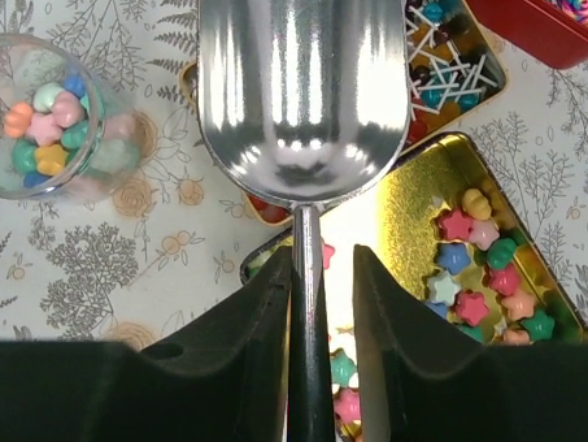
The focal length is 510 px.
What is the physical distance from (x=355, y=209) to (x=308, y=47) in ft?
0.744

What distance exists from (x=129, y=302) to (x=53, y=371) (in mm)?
343

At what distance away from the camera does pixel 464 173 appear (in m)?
0.355

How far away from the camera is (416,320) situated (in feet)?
0.293

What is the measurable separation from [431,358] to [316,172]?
7.5 cm

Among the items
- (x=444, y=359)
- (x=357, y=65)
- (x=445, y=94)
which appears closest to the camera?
(x=444, y=359)

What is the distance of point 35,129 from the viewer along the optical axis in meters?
0.336

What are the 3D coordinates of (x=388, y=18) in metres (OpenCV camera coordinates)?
(0.027, -0.058, 0.141)

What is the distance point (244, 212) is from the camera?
36.4 centimetres

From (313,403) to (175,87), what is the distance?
29.4cm

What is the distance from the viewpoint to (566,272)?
375 millimetres

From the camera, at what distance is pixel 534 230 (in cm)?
37.3

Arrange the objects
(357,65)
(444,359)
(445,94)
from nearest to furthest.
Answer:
(444,359) < (357,65) < (445,94)

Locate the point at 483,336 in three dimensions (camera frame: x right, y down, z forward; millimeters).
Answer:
(137, 83, 365)

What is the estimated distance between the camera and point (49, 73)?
35.6 cm

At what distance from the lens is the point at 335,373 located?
348 mm

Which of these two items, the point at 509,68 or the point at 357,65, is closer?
the point at 357,65

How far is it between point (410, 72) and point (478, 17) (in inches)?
2.81

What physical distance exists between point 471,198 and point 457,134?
0.179 ft

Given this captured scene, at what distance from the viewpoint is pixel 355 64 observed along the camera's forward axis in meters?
0.143

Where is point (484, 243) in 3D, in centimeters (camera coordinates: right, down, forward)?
(13.4, 1.6, 35.1)

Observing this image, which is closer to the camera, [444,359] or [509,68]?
[444,359]

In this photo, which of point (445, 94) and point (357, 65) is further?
point (445, 94)
